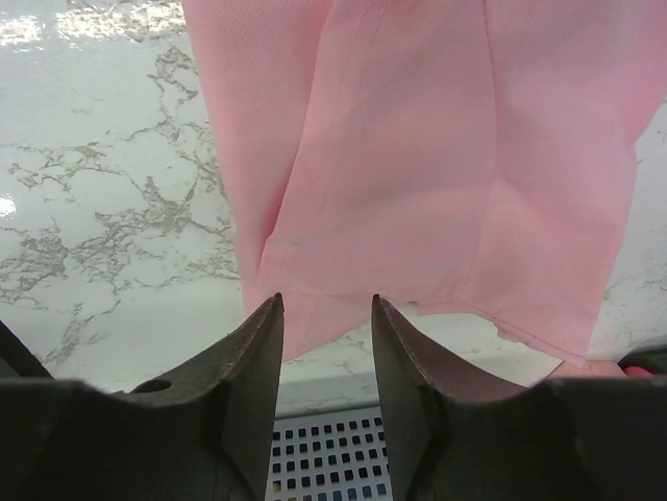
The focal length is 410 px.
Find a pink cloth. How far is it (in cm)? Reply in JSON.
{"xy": [429, 153], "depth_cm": 20.0}
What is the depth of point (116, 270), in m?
0.22
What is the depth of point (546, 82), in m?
0.18
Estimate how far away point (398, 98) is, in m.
0.18
